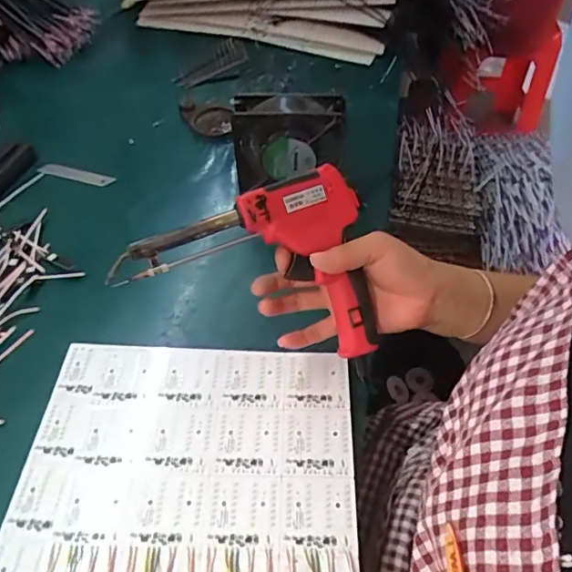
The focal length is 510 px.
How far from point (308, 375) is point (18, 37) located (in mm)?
703

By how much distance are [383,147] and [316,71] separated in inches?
6.27

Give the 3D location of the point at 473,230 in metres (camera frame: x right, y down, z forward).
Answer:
(0.382, -0.112, 1.038)

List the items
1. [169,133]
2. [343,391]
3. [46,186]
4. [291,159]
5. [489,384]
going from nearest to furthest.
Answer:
[489,384]
[343,391]
[291,159]
[46,186]
[169,133]

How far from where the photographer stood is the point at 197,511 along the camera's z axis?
0.386 metres

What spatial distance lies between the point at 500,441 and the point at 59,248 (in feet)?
1.604

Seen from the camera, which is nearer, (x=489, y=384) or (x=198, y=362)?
(x=489, y=384)

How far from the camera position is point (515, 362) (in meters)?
0.272

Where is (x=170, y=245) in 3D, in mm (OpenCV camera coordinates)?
(-86, -30, 380)

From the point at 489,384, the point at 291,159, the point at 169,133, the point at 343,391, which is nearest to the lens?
the point at 489,384

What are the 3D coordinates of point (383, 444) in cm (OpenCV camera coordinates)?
(10.1, 16.3, 51.9)

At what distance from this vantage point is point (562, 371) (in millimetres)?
239

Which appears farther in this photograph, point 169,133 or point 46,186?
point 169,133

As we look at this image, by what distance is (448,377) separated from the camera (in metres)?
1.161

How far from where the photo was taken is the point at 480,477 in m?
0.246

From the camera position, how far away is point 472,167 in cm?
106.9

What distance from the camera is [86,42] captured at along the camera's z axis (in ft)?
2.671

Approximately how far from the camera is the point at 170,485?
1.306ft

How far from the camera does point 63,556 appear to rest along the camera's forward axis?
36.7 centimetres

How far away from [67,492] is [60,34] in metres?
0.702

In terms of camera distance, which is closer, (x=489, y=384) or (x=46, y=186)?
(x=489, y=384)

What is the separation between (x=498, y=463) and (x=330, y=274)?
18.6 cm

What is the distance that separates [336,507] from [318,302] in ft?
0.533
